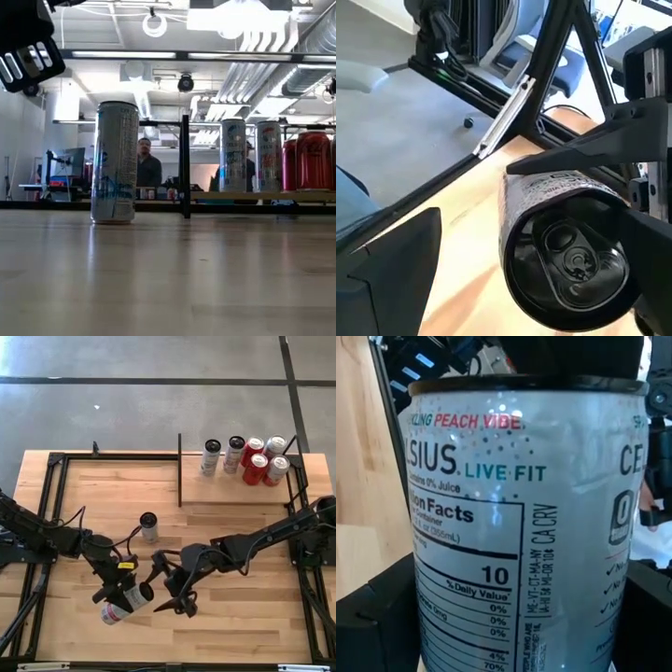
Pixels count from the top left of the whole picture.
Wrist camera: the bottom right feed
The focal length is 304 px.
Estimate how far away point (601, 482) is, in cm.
5.8
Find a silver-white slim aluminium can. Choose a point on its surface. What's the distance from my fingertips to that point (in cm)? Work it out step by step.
Where the fingertips would meet: pixel (510, 559), depth ~ 11.0 cm
Silver-white slim aluminium can: pixel (522, 523), depth ~ 5.7 cm
Ahead = object depth - fingertip depth = 5.7 - 11.0 = -5.3 cm
Right of the fingertips ~ -0.3 cm
Down from the fingertips ~ -1.6 cm
Total distance = sqrt(ahead**2 + right**2 + down**2) = sqrt((-5.3)**2 + (-0.3)**2 + (-1.6)**2) = 5.5 cm
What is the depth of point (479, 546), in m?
0.060
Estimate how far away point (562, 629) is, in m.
0.064
